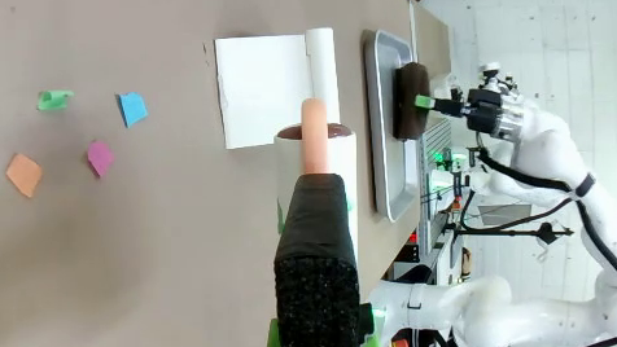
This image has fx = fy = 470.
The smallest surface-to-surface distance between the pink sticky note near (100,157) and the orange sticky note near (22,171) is 0.04 metres.
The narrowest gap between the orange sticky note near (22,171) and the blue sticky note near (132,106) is 0.08 metres.
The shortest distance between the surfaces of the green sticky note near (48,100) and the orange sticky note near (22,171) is 0.03 metres.
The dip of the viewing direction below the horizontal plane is 25°.
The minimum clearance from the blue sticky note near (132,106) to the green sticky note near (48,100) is 0.05 metres.
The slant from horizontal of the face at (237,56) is 47°.
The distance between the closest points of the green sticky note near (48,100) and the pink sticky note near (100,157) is 0.04 metres.
